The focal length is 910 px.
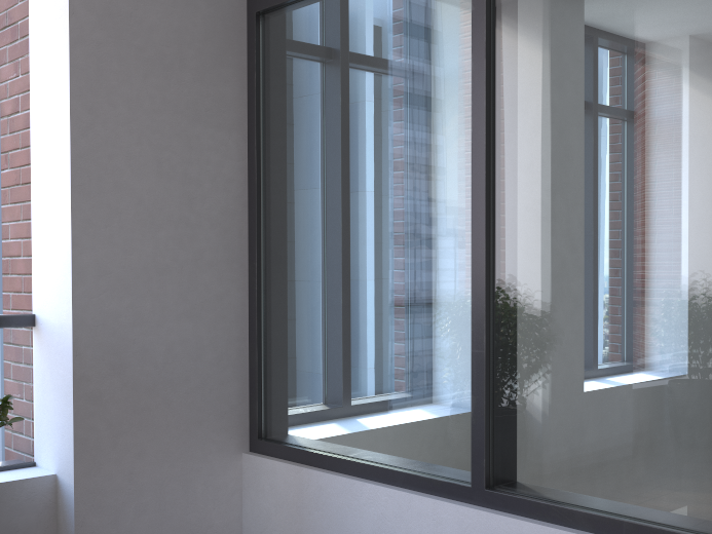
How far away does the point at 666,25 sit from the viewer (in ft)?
8.17

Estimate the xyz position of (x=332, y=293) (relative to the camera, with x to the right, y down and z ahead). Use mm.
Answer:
(-91, 102, 3518)

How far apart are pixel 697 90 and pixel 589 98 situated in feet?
1.10

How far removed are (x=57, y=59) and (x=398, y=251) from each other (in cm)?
146

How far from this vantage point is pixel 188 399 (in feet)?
12.1

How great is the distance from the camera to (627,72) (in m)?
2.58

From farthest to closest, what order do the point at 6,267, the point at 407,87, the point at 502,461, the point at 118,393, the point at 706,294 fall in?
the point at 6,267
the point at 118,393
the point at 407,87
the point at 502,461
the point at 706,294

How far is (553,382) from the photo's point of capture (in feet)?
9.03

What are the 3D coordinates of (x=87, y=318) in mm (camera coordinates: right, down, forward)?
(-995, 193, 3395)

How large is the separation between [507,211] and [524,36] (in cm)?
54

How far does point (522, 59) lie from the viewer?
2851 mm

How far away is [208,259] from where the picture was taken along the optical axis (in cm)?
375

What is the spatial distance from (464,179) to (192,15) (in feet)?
4.67

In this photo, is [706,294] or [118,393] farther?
[118,393]

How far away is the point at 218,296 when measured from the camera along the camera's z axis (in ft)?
12.4

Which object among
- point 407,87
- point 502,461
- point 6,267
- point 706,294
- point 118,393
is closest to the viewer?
point 706,294

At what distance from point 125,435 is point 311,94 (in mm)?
1507

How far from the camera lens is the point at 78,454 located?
11.0ft

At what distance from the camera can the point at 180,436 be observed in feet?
12.0

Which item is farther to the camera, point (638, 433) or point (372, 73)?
point (372, 73)

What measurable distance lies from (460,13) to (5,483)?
2.32 metres

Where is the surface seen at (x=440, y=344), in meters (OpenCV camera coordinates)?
(0.29, 0.27, 3.10)

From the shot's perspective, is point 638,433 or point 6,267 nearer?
point 638,433
